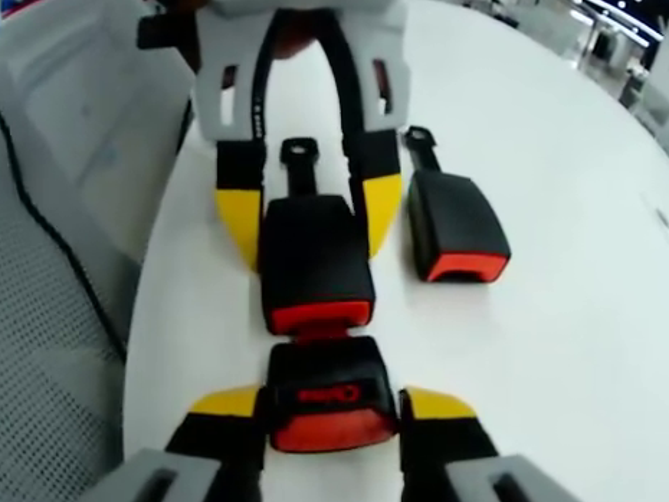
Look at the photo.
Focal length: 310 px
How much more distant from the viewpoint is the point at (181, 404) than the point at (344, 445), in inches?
0.8 inches
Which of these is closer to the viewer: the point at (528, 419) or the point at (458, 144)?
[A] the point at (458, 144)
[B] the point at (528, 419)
B
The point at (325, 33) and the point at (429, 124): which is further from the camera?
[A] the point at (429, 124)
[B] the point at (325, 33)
A
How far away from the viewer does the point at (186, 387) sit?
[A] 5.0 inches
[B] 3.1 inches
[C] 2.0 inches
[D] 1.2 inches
A
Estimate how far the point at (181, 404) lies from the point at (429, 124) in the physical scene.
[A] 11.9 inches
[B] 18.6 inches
A
